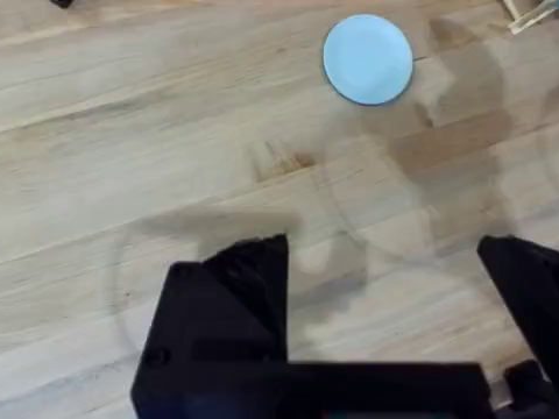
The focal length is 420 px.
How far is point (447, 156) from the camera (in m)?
0.542
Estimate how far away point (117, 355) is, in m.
0.465
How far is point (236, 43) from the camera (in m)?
0.511
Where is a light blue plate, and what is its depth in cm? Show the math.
Pixel: (369, 58)
Opposite edges: (323, 59), (414, 59)
Apparent span = 414 − 323 = 91 px
Real span ≈ 11.7 cm
Distance from the camera = focal length × real span ÷ apparent span = 420 × 11.7 ÷ 91 = 54.0 cm
